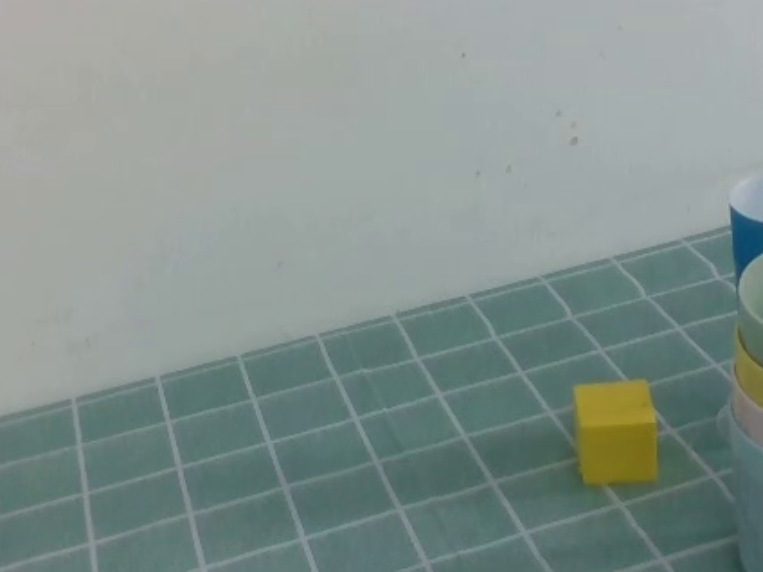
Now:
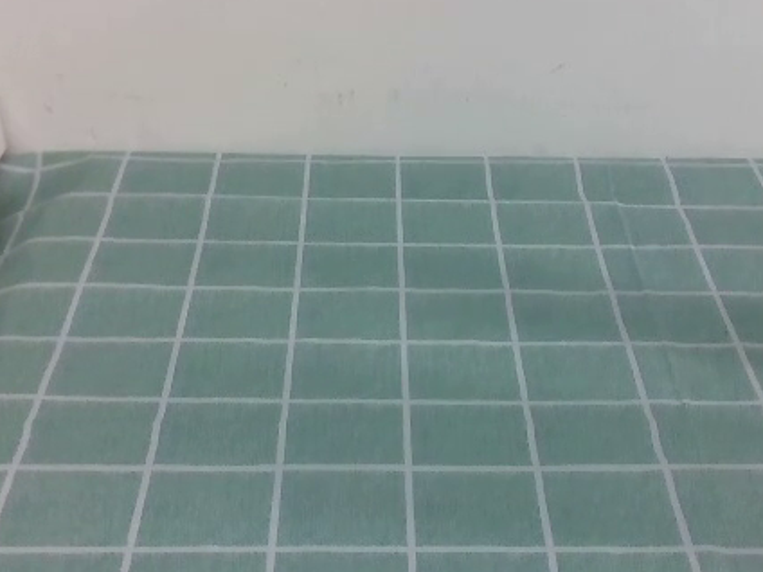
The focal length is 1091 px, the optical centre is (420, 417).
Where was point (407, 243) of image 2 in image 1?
[185, 464]
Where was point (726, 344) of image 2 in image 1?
[483, 485]
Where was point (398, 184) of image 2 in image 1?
[164, 406]
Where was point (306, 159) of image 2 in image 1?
[72, 403]
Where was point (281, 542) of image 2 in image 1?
out of view
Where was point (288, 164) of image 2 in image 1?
[56, 414]
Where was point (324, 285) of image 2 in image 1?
[117, 531]
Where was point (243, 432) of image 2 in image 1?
out of view
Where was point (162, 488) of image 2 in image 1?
out of view
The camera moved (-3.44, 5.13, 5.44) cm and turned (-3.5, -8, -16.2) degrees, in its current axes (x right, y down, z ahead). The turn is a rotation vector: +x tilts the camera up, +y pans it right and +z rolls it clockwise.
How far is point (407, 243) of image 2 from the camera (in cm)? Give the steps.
Same point in image 1: (185, 464)
Lens distortion: small
Without the rotation = (185, 464) rotated by (3.5, 8, 16.2) degrees = (344, 353)
Disparity in y = 353 - 243 = 110 px
Pixels from centre = 353 - 417 = -64 px
Depth = (focal length × move down - pixels from centre × move ahead) / disparity = (1091 × 5.13 - (-64) × 5.44) / 110 = (5596.83 - (-348.16)) / 110 = 5944.99 / 110 = 54.0 cm
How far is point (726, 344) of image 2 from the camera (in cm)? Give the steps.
Same point in image 1: (483, 485)
Lens distortion: small
Without the rotation = (483, 485) rotated by (3.5, 8, 16.2) degrees = (623, 456)
Disparity in y = 456 - 344 = 112 px
Pixels from centre = 456 - 417 = 39 px
Depth = (focal length × move down - pixels from centre × move ahead) / disparity = (1091 × 5.13 - 39 × 5.44) / 112 = (5596.83 - 212.16) / 112 = 5384.67 / 112 = 48.1 cm
